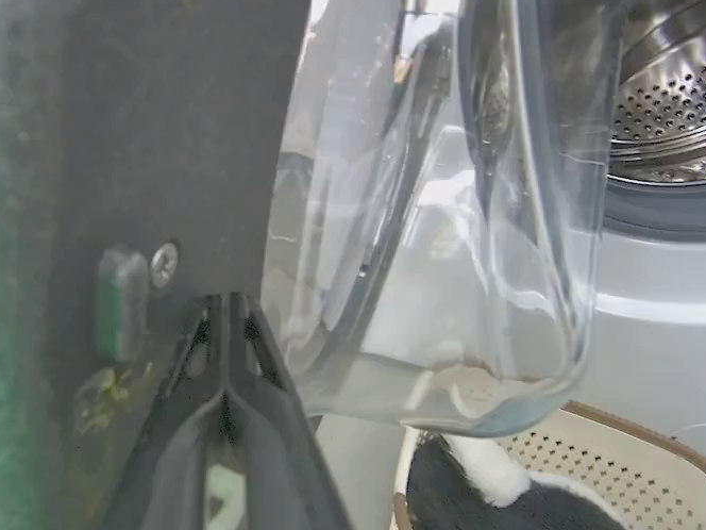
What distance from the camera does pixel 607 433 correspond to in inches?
22.76

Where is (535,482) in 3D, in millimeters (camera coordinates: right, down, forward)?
(169, 207, 527)

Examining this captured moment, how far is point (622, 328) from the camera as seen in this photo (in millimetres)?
576

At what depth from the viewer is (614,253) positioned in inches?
21.79

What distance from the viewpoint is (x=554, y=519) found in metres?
0.497

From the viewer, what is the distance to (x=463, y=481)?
0.535m

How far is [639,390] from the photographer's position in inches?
24.21

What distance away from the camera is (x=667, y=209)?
52.3 cm

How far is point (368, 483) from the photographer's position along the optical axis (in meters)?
0.583

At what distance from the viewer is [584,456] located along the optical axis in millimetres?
593

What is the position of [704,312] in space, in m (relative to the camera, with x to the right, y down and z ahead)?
(0.323, 0.045, 0.549)

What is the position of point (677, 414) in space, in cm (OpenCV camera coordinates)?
(34.2, 16.1, 62.0)
